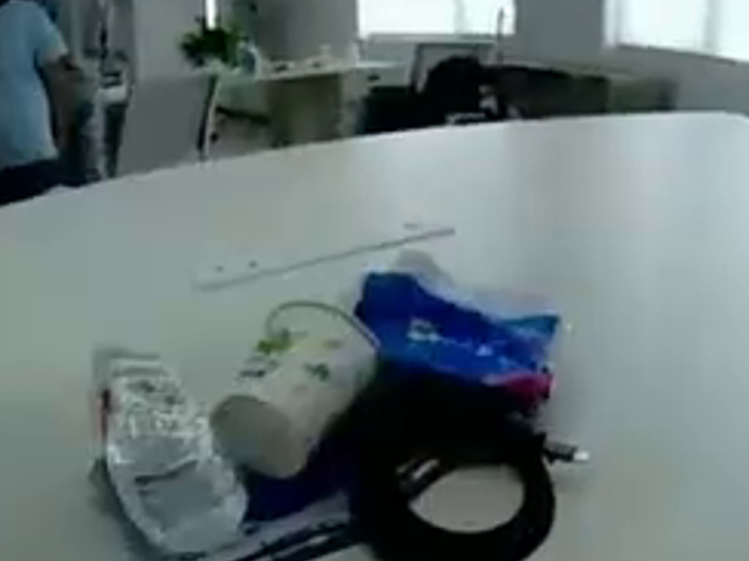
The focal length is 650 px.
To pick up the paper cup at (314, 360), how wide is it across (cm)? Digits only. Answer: 5.4
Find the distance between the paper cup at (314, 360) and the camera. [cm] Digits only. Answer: 32.8
